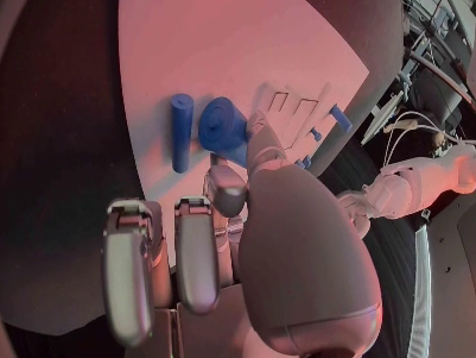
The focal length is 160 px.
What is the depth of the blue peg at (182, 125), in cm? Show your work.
True size ≈ 4.9 cm
Edges: (182, 94), (182, 173)
Apparent size = 173 - 94 = 79 px
Distance = focal length × true size / apparent size = 160 × 4.9 / 79 = 9.9 cm
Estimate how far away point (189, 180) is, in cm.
15.0
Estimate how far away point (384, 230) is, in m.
1.53
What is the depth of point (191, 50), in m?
0.07
